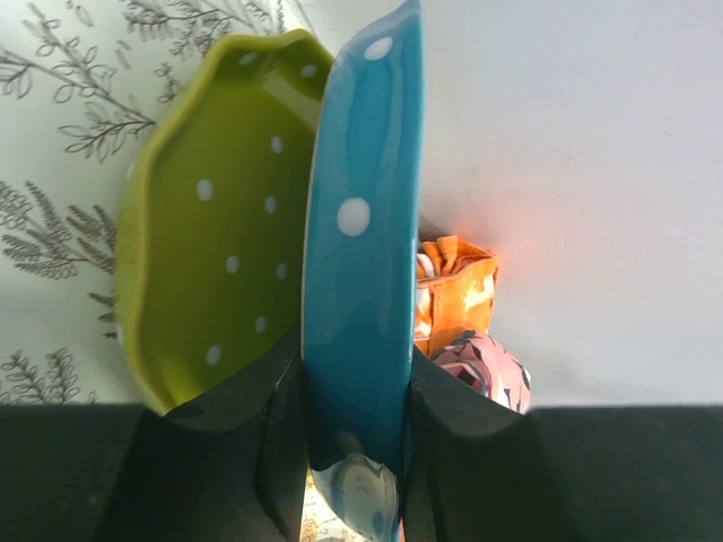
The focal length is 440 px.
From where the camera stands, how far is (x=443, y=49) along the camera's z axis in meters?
0.251

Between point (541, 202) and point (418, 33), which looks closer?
point (418, 33)

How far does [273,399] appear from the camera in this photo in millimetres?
83

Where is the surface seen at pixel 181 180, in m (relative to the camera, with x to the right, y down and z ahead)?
(-0.055, -0.031, 0.143)

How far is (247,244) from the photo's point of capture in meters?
0.172

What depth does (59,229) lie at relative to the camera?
0.122 metres

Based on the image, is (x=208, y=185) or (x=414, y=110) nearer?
(x=414, y=110)

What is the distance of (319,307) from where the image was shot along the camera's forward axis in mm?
99

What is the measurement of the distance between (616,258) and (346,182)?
15.94 inches

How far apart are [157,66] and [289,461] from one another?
131 mm

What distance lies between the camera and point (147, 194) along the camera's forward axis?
4.75 inches

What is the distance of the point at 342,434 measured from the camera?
10.3cm

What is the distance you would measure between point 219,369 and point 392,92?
0.115 m

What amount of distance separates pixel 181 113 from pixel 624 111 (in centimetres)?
25.6

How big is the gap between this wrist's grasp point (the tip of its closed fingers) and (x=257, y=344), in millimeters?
49

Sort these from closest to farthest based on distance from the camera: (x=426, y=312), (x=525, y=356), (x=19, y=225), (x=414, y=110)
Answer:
(x=414, y=110), (x=19, y=225), (x=426, y=312), (x=525, y=356)

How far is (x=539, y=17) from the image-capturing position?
0.223 meters

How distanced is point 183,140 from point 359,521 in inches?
4.77

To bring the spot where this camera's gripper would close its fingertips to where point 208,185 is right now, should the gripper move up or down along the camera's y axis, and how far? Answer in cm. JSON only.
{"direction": "up", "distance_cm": 4.9}

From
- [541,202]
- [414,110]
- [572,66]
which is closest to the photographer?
[414,110]

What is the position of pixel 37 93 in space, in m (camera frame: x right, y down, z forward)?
(-0.083, -0.048, 0.115)

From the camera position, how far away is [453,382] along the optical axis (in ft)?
0.297

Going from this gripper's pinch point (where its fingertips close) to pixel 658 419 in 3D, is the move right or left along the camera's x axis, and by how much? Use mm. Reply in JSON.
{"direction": "right", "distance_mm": 24}

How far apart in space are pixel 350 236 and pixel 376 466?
0.174 ft

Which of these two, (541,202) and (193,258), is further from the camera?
(541,202)

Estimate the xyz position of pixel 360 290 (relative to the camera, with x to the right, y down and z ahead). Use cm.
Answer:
(0.2, 0.3, 9.4)

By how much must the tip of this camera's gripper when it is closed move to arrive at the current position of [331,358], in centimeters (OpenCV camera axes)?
(-0.3, 0.1, -5.0)
